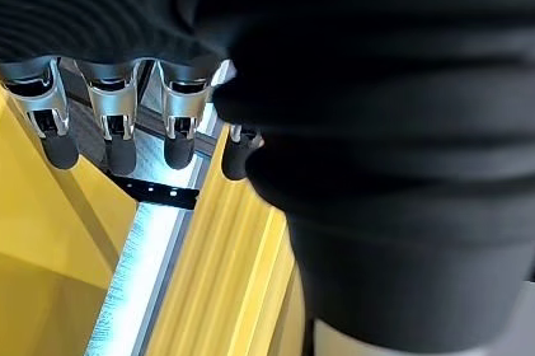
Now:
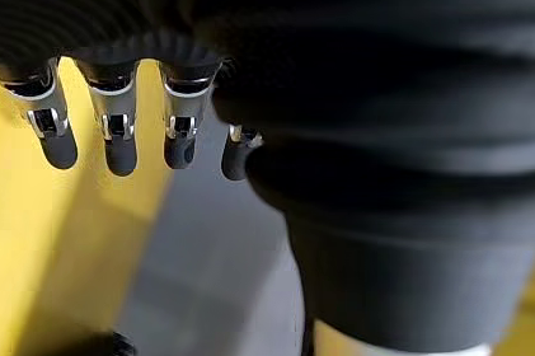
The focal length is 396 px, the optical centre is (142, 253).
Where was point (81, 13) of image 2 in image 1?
on the gripper
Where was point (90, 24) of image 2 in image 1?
on the gripper
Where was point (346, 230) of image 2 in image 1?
on the gripper
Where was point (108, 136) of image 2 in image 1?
on the gripper
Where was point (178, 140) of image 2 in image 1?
on the gripper
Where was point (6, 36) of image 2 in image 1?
on the gripper
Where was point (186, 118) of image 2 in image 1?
on the gripper
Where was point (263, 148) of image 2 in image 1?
on the gripper
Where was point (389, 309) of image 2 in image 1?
on the gripper
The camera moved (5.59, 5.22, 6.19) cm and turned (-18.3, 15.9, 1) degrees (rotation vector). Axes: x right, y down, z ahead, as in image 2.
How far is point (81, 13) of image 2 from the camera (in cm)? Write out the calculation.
In image 1: it moves with the camera, so can't triangulate
Depth by eye ≈ 7.6 cm
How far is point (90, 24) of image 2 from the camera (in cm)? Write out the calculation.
In image 1: it moves with the camera, so can't triangulate
Depth by eye ≈ 7.8 cm
